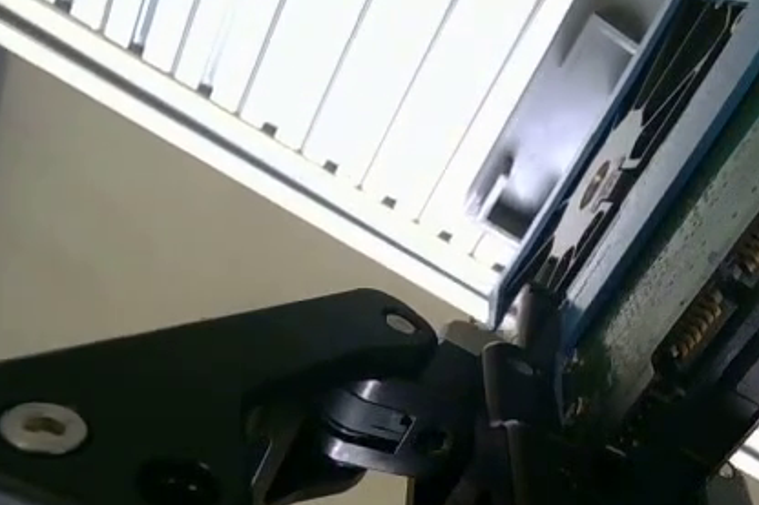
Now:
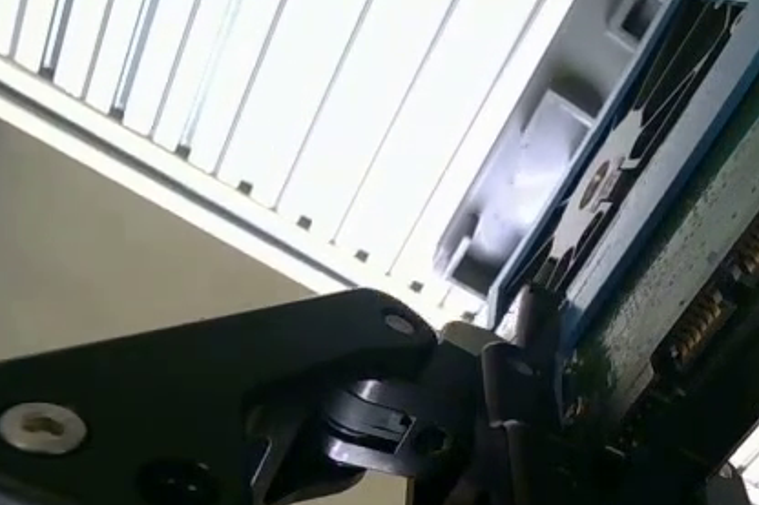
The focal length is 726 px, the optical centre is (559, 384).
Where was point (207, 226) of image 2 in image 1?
[228, 171]
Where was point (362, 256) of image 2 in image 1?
[389, 202]
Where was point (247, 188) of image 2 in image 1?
[271, 130]
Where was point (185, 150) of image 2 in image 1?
[207, 89]
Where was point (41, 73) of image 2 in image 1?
[57, 4]
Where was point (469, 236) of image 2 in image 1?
[505, 177]
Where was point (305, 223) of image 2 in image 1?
[331, 167]
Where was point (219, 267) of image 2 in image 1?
[227, 249]
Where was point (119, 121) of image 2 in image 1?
[139, 56]
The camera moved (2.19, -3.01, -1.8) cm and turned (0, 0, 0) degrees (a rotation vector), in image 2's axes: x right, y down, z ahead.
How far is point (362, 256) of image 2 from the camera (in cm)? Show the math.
In image 1: (389, 202)
Lens distortion: small
Corrected for the turn = (389, 202) rotated by (0, 0, 0) degrees = (389, 202)
Shift in y = 202 - 256 = -54 px
Pixels from centre = 202 - 384 = -182 px
Depth = (focal length · move down - pixels from centre · move ahead) / shift = (726 · (-3.01) - (-182) · (-1.8)) / (-54) = (-2185.26 - 327.6) / (-54) = -2512.86 / (-54) = 46.5 cm
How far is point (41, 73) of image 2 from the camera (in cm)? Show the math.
In image 1: (57, 4)
Lens distortion: too large to triangulate
Depth by eye ≈ 41.3 cm
